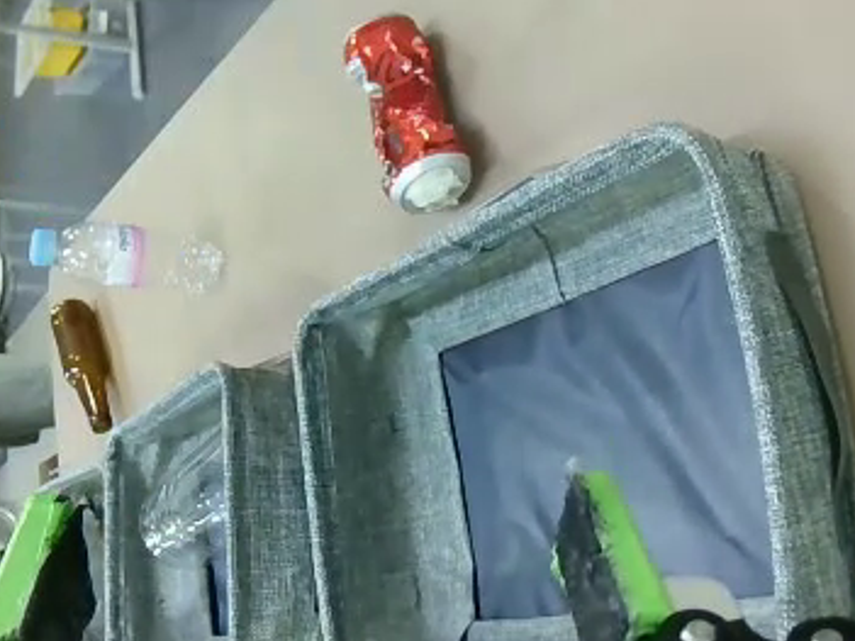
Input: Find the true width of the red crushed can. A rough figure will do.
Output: 5 cm
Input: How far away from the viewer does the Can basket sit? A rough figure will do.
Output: 28 cm
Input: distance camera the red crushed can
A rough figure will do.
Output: 52 cm
